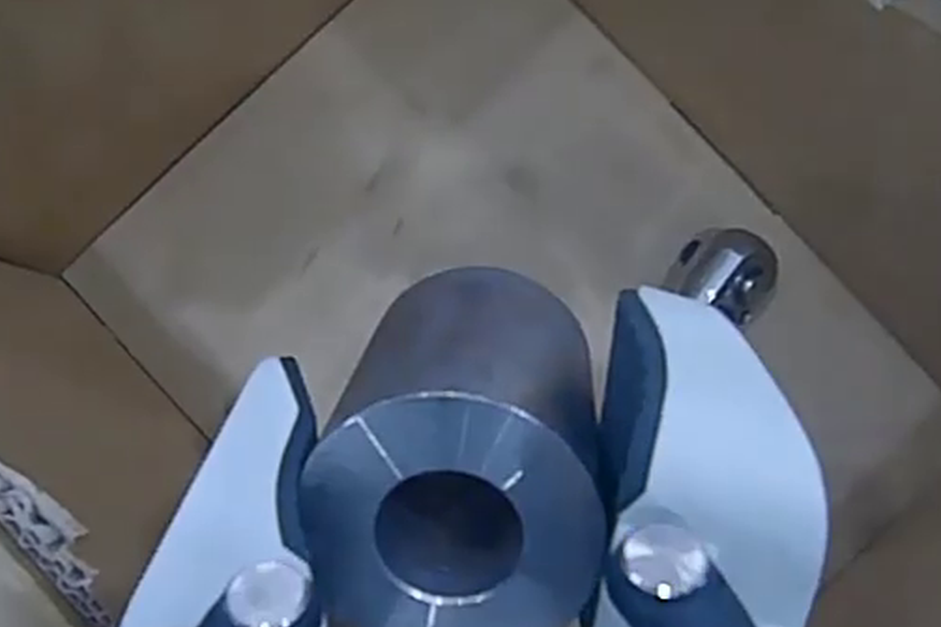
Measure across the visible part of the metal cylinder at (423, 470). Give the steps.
Real span ~ 3.6 cm
Edges: (303, 485), (596, 451)
Span in the image = sqrt((596 - 303)**2 + (485 - 451)**2) = 295 px
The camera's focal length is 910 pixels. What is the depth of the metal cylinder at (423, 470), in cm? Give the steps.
Depth = focal length * real span / span in the image = 910 * 3.6 / 295 = 11.1 cm
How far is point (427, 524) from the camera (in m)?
0.118
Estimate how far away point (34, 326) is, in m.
0.291
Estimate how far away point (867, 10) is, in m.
0.211
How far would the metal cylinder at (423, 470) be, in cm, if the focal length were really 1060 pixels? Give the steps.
Depth = focal length * real span / span in the image = 1060 * 3.6 / 295 = 12.9 cm
